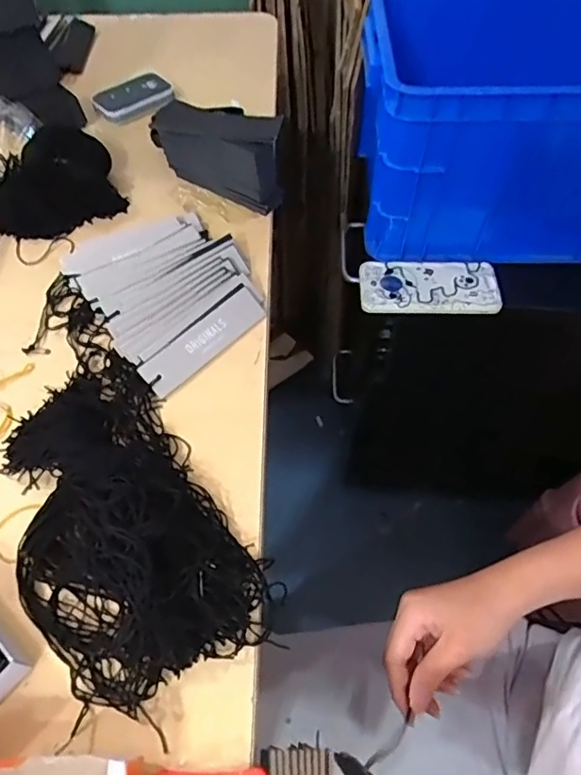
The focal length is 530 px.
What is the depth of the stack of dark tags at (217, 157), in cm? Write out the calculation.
Endpoints: (151, 139), (281, 139)
True span: about 13.9 cm
Apparent span = 281 - 151 = 130 px
Distance = focal length * true span / apparent span = 530 * 13.9 / 130 = 56.7 cm
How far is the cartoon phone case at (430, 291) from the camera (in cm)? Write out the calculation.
Endpoints: (359, 287), (499, 287)
True span: about 17.4 cm
Apparent span = 499 - 359 = 140 px
Distance = focal length * true span / apparent span = 530 * 17.4 / 140 = 65.9 cm
